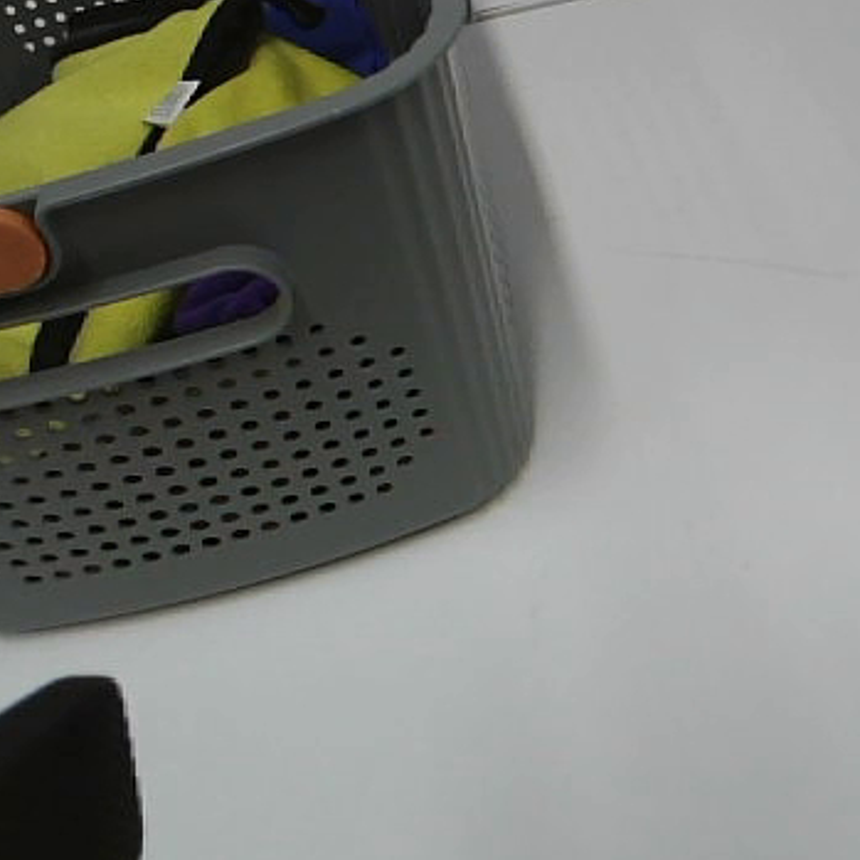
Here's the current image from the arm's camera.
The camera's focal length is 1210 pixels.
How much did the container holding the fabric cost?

The photo can't show what it cost, so I can't tell.

Which way is the grey perforated basket at (195, 383) from the gripper, left or right?

Going by the photo, left.

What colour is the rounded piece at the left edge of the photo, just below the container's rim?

It is orange.

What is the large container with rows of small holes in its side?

A plastic laundry basket

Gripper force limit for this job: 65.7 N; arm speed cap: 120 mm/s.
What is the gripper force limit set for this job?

The gripper force limit is 65.7 N.

